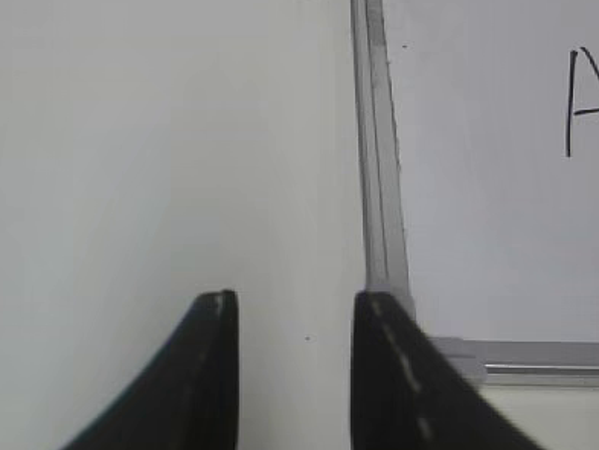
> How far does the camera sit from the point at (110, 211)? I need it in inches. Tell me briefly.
Maybe 15.8 in.
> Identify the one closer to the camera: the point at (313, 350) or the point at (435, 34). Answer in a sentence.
It looks like the point at (313, 350) is nearer.
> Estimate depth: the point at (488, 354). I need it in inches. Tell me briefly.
14.1 in or so.
